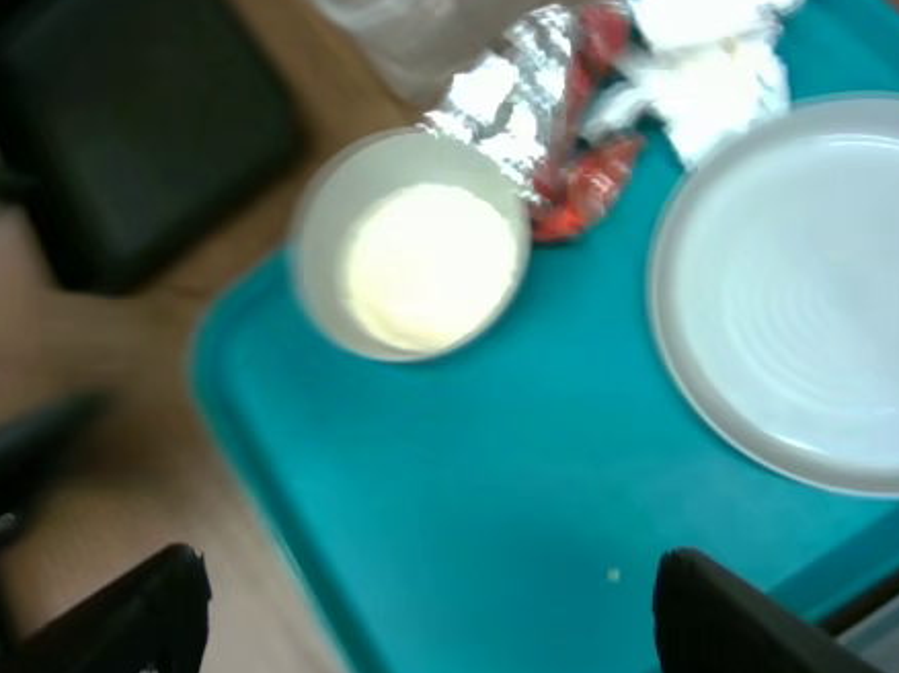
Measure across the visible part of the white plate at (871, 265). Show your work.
Physical span ≈ 18.2 cm
Opposite edges: (871, 99), (871, 493)
Apparent span = 493 - 99 = 394 px
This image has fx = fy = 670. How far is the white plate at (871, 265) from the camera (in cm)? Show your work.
Distance = focal length × physical span / apparent span = 670 × 18.2 / 394 = 30.9 cm
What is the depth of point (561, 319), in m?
0.348
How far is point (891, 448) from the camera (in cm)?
29.6
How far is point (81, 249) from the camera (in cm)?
44.1
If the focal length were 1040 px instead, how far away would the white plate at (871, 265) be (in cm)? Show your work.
Distance = focal length × physical span / apparent span = 1040 × 18.2 / 394 = 48.0 cm
